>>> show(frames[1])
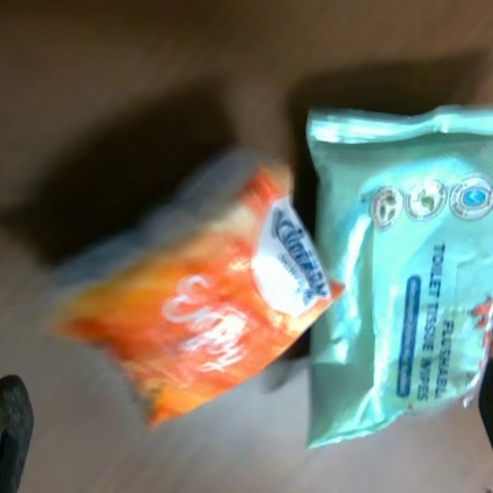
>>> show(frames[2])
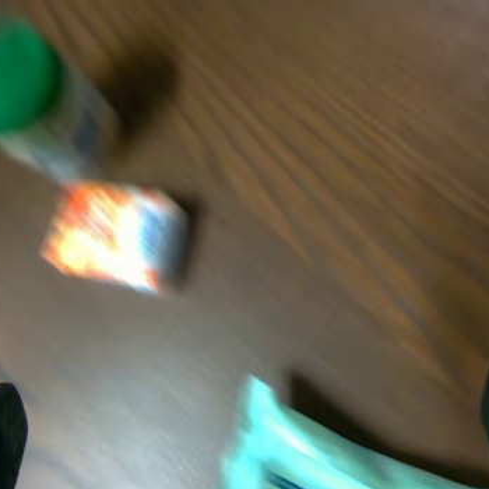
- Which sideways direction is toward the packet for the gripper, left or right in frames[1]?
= right
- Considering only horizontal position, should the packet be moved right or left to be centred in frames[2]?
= right
